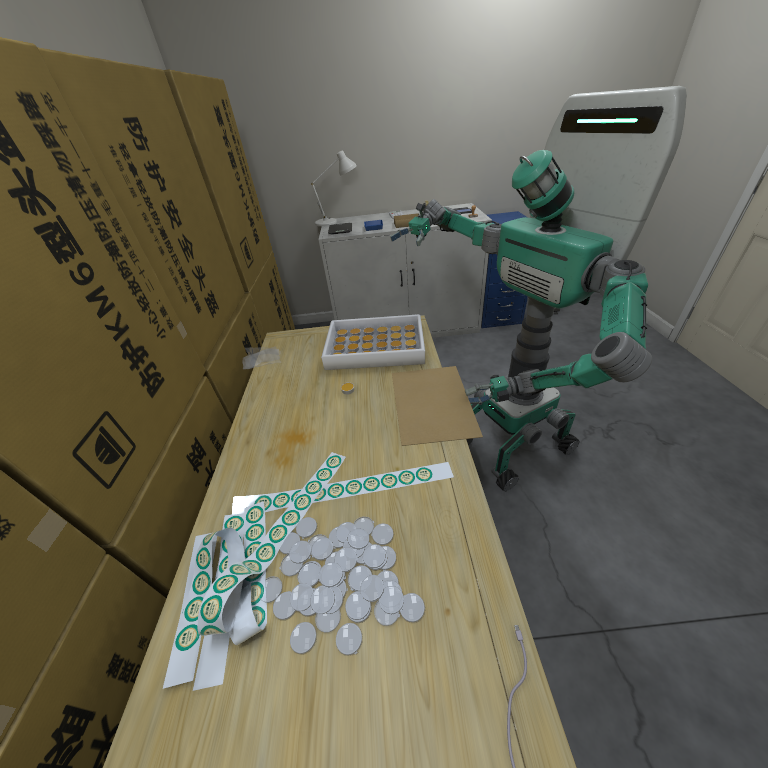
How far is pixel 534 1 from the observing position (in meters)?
2.09

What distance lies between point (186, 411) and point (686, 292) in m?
3.18

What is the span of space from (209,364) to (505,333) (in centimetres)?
233.6

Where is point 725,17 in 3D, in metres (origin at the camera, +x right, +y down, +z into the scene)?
(1.987, -2.133, 2.006)

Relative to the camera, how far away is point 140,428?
0.91 meters

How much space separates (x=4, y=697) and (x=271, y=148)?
2898 mm

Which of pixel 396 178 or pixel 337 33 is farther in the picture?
pixel 396 178

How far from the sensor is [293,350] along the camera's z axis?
157.7cm

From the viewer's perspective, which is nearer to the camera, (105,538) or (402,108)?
(105,538)

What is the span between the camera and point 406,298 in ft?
8.81

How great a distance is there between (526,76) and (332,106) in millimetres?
1312

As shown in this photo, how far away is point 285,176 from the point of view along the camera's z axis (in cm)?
256.5

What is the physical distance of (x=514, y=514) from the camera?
166.6cm

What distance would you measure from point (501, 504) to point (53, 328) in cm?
176.1

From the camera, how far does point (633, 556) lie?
147.5 centimetres

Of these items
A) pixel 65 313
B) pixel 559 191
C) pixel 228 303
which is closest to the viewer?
pixel 65 313

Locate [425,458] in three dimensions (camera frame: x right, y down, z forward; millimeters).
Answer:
(126, 225, 1043)

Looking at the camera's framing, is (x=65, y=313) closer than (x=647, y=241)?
Yes

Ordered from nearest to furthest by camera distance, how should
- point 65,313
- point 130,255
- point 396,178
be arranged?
point 65,313, point 130,255, point 396,178

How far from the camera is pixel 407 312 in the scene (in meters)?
2.76

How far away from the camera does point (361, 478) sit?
1007 mm

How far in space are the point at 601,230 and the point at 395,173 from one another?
188.4 cm

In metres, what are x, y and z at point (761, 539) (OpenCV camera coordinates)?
(1.624, 0.669, 1.483)
